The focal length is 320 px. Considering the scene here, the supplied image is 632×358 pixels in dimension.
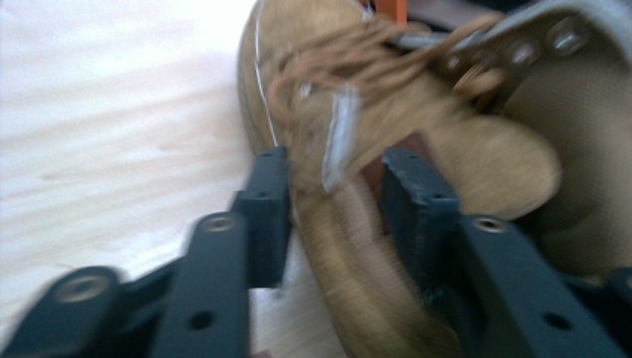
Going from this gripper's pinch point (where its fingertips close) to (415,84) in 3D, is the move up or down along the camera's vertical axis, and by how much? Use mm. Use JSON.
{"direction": "up", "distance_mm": 34}

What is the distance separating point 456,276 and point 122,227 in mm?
204

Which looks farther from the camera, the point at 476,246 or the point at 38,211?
the point at 38,211

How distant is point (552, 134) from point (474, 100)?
0.090ft

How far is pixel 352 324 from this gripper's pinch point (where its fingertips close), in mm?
55

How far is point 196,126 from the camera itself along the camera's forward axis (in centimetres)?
24.0

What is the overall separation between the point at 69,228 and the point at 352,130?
192 mm

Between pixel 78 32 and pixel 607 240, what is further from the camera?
pixel 78 32

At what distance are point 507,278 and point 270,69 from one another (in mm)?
146

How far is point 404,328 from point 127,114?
239mm

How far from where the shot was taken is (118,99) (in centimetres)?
24.4

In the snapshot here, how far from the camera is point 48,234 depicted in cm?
20.0

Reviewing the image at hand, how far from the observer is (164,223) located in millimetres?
209

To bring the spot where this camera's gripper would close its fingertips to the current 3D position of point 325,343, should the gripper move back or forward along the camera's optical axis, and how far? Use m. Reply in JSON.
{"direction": "forward", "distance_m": 0.081}

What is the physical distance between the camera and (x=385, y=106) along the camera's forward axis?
133mm

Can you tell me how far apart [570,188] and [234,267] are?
4.33 inches

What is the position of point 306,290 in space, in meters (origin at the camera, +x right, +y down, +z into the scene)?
(-0.006, 0.069, 0.200)

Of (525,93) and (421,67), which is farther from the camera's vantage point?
(421,67)

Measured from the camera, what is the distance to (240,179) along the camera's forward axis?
226 mm

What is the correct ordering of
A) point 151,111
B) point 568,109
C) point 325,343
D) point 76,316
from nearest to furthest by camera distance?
point 76,316 < point 568,109 < point 325,343 < point 151,111

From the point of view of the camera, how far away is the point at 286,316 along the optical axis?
193 millimetres

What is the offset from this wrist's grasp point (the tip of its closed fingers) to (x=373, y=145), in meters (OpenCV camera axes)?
(0.018, -0.008, 0.019)

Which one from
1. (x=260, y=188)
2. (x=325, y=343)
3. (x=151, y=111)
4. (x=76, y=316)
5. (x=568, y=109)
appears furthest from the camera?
(x=151, y=111)

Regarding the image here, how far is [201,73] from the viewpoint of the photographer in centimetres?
26.0

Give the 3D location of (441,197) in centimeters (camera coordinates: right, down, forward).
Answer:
(3.1, 0.5, 7.8)

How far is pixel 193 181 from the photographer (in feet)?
0.73

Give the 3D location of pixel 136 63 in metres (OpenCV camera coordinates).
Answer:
(-0.144, -0.093, 0.259)
